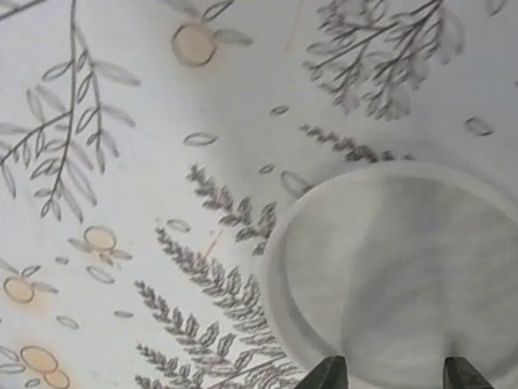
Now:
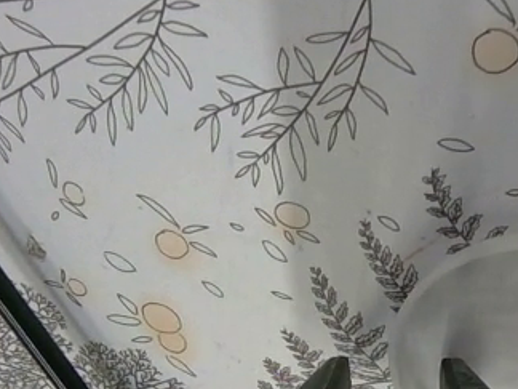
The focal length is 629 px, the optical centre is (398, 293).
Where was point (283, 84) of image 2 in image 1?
[42, 122]
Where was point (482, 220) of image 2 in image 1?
[251, 202]
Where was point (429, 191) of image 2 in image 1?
[197, 187]
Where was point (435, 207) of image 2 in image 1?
[208, 200]
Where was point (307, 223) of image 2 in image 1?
[115, 242]
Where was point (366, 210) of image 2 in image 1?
[156, 218]
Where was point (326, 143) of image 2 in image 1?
[98, 166]
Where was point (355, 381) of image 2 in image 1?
[216, 380]
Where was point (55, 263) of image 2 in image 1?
out of view
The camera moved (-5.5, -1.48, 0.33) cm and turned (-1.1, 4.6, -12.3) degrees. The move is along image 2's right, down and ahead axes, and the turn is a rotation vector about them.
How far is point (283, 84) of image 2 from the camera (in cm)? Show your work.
In image 1: (42, 122)
Lens distortion: small
Corrected for the turn = (42, 122) rotated by (1.1, -4.6, 12.3) degrees = (19, 19)
Parallax in x = 19 - 283 = -264 px
Pixels from centre = 19 - 398 = -379 px
Depth = (focal length * move right - pixels from centre * move ahead) / parallax = (629 * (-5.5) - (-379) * 0.33) / (-264) = (-3459.5 - (-125.07)) / (-264) = -3334.43 / (-264) = 12.6 cm
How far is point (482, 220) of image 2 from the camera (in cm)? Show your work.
In image 1: (251, 202)
Lens distortion: small
Corrected for the turn = (251, 202) rotated by (1.1, -4.6, 12.3) degrees = (221, 152)
Parallax in x = 221 - 482 = -261 px
Pixels from centre = 221 - 398 = -177 px
Depth = (focal length * move right - pixels from centre * move ahead) / parallax = (629 * (-5.5) - (-177) * 0.33) / (-261) = (-3459.5 - (-58.41)) / (-261) = -3401.09 / (-261) = 13.0 cm
